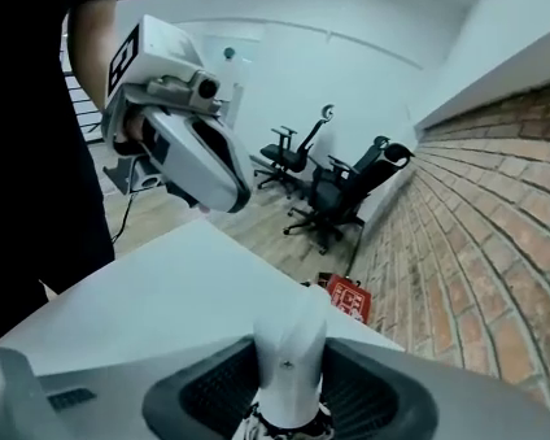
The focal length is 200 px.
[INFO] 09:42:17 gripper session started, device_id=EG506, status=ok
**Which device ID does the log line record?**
The log line records the device ID EG506.

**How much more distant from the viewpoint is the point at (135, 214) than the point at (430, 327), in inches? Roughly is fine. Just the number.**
45

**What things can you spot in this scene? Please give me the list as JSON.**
["black gripper fingers", "white cylindrical object", "white tabletop", "white handheld device", "person in dark clothing", "black office chairs", "red object with white markings", "brick-patterned wall", "wood-look floor"]

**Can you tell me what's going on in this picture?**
A wide-angle view from a gripper shows a white tabletop, a person holding another white handheld device, and a room with office chairs and a brick-patterned wall.

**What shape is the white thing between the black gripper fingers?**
Roughly cylindrical

